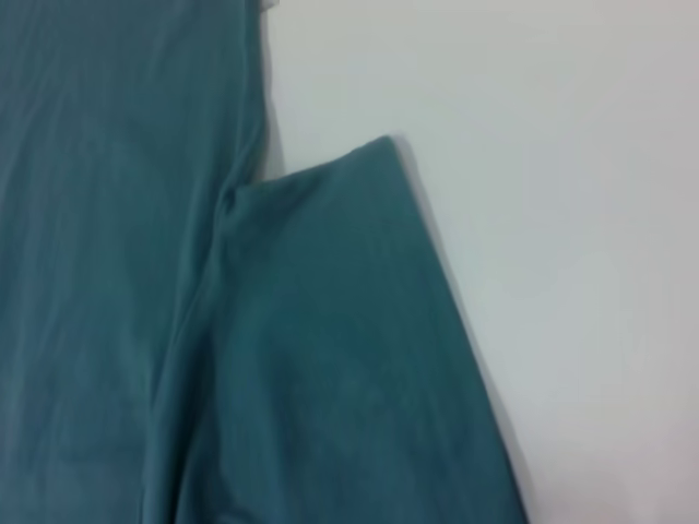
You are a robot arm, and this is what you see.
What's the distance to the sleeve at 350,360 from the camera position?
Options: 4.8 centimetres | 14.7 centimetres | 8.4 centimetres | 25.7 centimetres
25.7 centimetres
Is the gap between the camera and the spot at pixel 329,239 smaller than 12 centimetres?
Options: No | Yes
No
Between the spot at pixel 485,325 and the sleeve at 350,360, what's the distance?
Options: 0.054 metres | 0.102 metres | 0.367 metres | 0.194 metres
0.054 metres
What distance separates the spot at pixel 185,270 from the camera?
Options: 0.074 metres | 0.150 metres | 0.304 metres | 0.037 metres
0.304 metres
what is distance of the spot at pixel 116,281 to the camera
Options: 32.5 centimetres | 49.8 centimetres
32.5 centimetres
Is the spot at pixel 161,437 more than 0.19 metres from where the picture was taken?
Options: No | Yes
Yes
